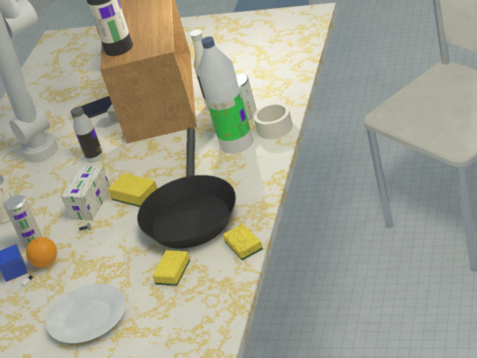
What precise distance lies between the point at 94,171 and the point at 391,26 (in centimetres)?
250.9

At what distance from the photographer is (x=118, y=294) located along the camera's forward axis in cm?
248.6

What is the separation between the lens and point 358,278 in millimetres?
3746

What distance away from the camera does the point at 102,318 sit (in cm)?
245.4

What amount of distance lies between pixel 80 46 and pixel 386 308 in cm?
127.8

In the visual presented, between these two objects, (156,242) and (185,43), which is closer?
(156,242)

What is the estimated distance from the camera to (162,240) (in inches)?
100.55

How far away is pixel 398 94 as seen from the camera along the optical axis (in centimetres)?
372.4

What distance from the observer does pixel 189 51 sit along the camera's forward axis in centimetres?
326.8

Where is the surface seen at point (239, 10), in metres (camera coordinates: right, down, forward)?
(0.005, -0.692, 4.595)

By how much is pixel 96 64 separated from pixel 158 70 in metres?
0.55

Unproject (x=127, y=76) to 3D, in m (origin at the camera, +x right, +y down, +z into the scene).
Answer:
(-0.284, -0.262, 2.863)

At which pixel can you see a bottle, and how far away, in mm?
(86, 136), 2900 mm

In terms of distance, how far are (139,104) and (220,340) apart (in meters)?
0.82

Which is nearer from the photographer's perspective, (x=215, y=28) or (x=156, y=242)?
(x=156, y=242)

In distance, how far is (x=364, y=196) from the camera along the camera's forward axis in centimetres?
408.0

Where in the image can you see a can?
(22, 219)

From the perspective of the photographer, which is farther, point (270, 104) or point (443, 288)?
point (443, 288)

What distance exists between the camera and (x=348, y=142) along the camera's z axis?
436.4 cm
